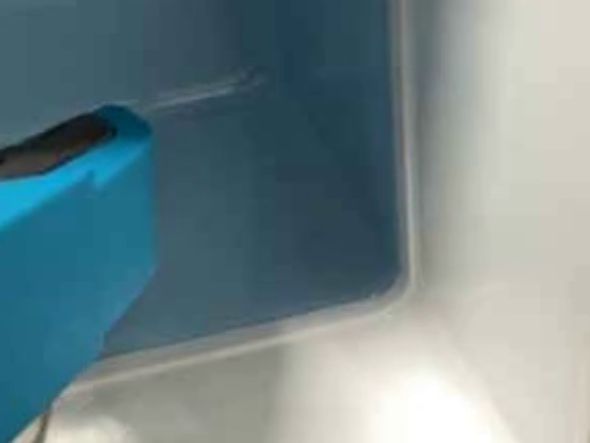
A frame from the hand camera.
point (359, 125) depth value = 22.9 cm
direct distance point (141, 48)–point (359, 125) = 9.8 cm
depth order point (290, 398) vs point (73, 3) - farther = point (73, 3)
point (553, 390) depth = 15.7 cm
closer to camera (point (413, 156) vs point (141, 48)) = point (413, 156)
